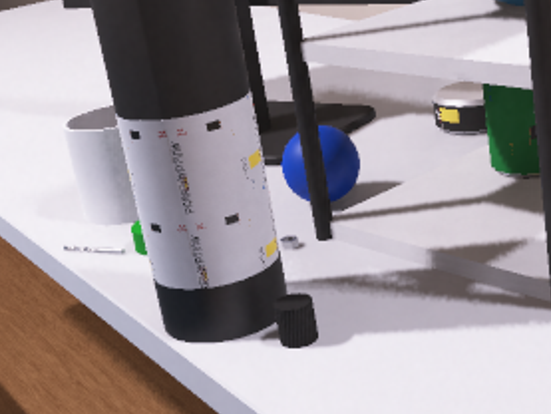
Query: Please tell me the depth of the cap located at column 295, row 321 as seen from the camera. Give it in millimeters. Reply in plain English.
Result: From where the picture was taken, the cap located at column 295, row 321 is about 714 millimetres away.
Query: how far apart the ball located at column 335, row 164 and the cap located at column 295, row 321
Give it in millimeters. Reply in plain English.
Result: Straight-line distance, the ball located at column 335, row 164 to the cap located at column 295, row 321: 241 millimetres.
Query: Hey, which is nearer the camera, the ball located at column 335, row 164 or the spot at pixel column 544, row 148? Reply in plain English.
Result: Between the ball located at column 335, row 164 and the spot at pixel column 544, row 148, the one closer to the camera is the spot at pixel column 544, row 148.
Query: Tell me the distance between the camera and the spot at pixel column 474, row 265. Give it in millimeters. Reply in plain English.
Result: As far as I can tell, the spot at pixel column 474, row 265 is 764 millimetres from the camera.
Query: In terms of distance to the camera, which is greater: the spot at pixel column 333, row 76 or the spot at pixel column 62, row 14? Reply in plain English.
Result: In terms of distance to the camera, between the spot at pixel column 333, row 76 and the spot at pixel column 62, row 14 the larger belongs to the spot at pixel column 62, row 14.
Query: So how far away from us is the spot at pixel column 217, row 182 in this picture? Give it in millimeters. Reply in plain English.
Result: The spot at pixel column 217, row 182 sits 714 millimetres from the camera.
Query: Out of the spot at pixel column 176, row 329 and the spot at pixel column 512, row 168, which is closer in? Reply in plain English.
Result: Of the spot at pixel column 176, row 329 and the spot at pixel column 512, row 168, the shallower in depth is the spot at pixel column 176, row 329.
